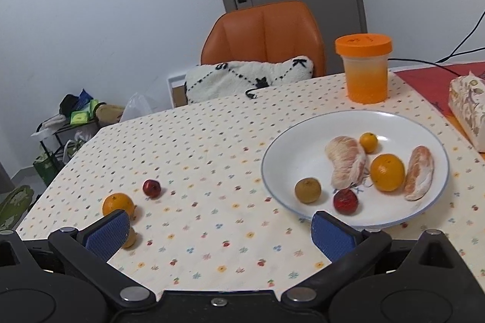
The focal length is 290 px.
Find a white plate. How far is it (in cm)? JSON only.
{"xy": [296, 156], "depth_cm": 33.7}
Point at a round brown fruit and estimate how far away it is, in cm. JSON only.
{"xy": [307, 190], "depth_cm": 26.8}
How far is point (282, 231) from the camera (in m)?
0.264
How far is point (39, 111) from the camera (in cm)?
202.2
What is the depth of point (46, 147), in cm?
197.3
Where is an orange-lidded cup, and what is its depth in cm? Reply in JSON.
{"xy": [366, 53], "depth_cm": 38.6}
